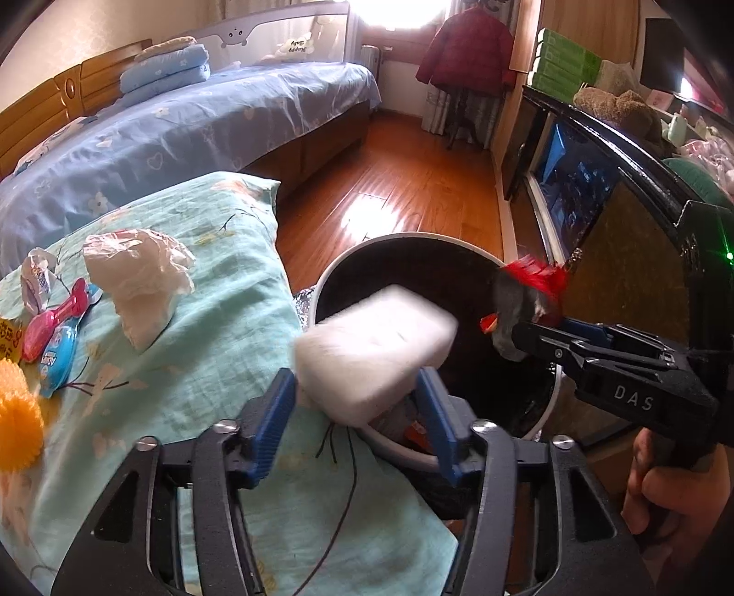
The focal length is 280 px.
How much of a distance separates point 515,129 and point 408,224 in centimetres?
80.2

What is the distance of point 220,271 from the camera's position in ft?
0.586

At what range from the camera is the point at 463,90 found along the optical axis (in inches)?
58.40

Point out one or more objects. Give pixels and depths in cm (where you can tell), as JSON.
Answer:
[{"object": "white foam block", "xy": [374, 351], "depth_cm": 11.3}, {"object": "round trash bin", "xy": [489, 397], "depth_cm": 24.1}, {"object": "crumpled white tissue", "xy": [138, 280], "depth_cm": 12.5}, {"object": "green flowered cover", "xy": [220, 294], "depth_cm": 16.1}, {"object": "spiky orange ball", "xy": [19, 431]}]

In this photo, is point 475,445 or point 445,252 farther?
point 445,252

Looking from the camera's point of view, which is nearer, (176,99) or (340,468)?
(340,468)

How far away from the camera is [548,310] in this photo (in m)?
0.138

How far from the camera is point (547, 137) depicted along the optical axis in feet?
2.203

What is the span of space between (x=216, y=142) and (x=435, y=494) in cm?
72.1

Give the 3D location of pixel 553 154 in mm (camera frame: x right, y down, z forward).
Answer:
(630, -464, 634)

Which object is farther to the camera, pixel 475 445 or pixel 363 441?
pixel 363 441

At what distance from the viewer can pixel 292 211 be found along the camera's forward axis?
3.369ft

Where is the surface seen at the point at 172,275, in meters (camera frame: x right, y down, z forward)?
(-0.102, -0.015, 0.136)

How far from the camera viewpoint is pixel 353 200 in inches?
43.89

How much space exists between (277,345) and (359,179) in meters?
1.239

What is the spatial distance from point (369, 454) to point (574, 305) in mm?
455

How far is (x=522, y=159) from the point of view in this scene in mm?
829

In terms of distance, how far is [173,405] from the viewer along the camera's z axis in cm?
12.2
